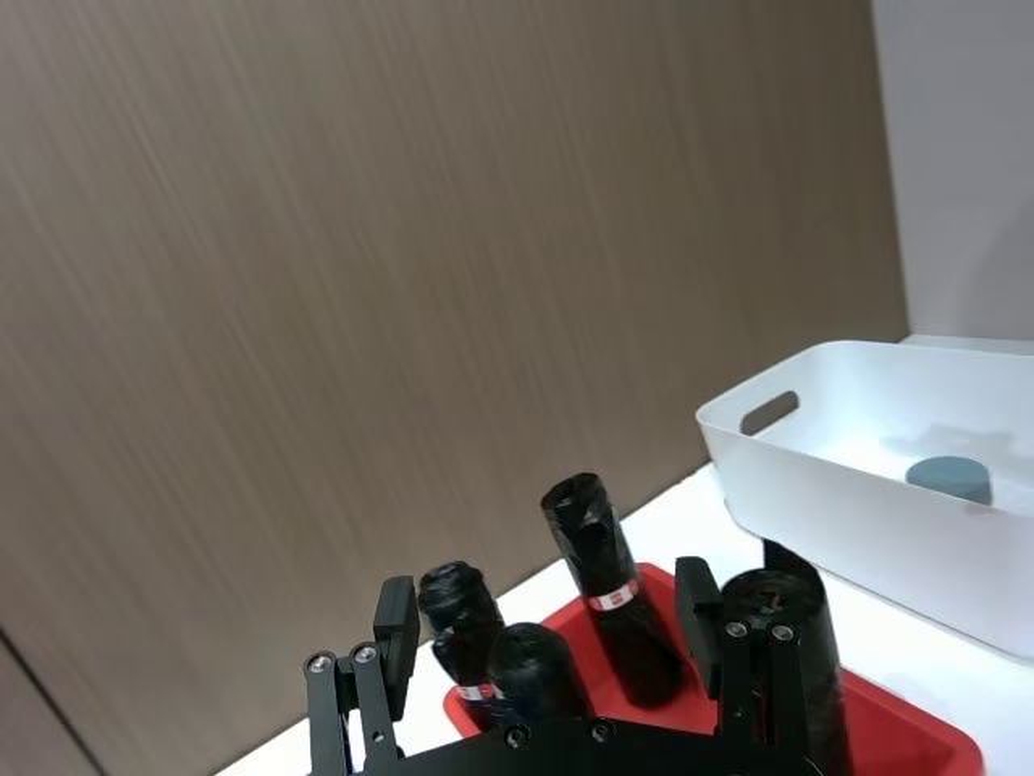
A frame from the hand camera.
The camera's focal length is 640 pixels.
Along its longest axis, how long is the tall black roll at column 643, row 658 (cm)? Format: JSON
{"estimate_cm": 16.2}
Jaw opening for the tall black roll at column 643, row 658 (cm)? Format: JSON
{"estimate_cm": 3.6}
What's the camera depth reading for the red tray (cm)? Format: JSON
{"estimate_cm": 30.8}
